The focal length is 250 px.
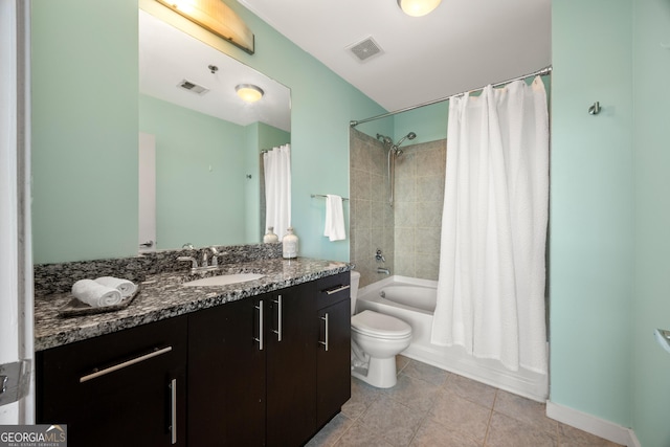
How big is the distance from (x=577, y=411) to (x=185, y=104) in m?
2.68

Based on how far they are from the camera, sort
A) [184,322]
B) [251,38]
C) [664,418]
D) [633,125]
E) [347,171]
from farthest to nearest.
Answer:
[347,171] > [251,38] > [633,125] > [664,418] > [184,322]

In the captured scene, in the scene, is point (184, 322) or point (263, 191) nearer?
point (184, 322)

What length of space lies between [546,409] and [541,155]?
59.4 inches

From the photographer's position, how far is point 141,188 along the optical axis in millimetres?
1126

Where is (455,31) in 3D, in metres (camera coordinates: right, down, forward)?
(0.81, -1.28, 1.67)

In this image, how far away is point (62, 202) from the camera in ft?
3.08

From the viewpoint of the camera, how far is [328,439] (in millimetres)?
1319

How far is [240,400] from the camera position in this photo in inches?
37.2

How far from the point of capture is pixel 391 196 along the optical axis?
2.92 metres

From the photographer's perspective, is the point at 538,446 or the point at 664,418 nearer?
the point at 664,418

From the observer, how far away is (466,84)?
2.32 m

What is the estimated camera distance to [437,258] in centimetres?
270

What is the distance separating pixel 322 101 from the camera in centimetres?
203

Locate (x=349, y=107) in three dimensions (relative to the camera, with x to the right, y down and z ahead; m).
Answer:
(0.13, -1.07, 2.31)

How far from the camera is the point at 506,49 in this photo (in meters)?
1.85

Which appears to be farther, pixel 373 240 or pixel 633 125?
pixel 373 240

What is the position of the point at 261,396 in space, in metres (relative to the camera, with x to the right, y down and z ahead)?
(-0.30, 0.70, 1.01)

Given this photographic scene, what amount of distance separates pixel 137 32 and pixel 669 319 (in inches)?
95.6

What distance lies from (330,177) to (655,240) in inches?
70.6

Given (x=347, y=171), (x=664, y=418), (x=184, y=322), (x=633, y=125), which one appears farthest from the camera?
(x=347, y=171)

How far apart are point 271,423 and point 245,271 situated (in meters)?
0.68

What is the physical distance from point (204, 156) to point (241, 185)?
25 cm
